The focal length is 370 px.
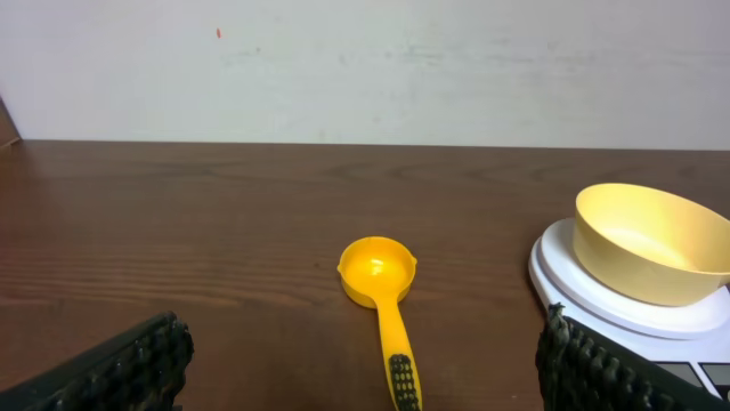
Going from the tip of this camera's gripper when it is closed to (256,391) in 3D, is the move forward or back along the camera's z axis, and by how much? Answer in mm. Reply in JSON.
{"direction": "forward", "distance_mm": 156}

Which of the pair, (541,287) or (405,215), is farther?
(405,215)

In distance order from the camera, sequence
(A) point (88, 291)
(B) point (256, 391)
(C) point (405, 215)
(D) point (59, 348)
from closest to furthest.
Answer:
(B) point (256, 391) < (D) point (59, 348) < (A) point (88, 291) < (C) point (405, 215)

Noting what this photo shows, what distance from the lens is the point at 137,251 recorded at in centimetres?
36.8

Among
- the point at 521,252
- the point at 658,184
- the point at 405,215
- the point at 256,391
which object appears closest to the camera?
the point at 256,391

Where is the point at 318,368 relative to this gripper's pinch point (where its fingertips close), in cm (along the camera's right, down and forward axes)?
(-3.4, 8.4, 17.2)

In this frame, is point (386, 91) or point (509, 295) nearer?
point (509, 295)

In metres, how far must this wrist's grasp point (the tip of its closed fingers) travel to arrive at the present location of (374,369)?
0.193

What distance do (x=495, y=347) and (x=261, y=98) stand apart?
477 mm

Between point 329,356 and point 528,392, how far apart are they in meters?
0.144

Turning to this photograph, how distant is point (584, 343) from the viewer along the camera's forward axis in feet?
0.264

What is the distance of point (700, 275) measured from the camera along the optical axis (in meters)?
0.247

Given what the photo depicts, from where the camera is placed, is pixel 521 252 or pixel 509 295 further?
pixel 521 252

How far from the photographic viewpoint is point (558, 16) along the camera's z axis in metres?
0.513

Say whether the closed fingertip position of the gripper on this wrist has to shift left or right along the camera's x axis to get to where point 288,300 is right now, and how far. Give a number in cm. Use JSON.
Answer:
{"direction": "left", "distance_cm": 6.8}

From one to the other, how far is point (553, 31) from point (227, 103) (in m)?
0.495

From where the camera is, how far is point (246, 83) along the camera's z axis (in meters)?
0.560

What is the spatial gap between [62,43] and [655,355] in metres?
0.771

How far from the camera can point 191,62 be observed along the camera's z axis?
0.541 m

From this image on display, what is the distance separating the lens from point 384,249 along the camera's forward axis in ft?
1.146

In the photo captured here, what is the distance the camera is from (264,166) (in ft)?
1.744

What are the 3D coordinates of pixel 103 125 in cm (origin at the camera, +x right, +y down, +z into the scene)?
(-42.8, -13.1, 59.4)

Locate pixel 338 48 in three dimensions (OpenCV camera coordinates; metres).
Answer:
(-0.042, -0.227, 0.534)

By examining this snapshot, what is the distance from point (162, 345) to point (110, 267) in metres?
0.326

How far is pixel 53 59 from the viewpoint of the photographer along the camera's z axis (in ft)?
1.763

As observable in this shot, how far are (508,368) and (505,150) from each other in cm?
41.1

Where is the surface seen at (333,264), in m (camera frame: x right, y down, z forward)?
(-0.033, 0.057, 0.362)
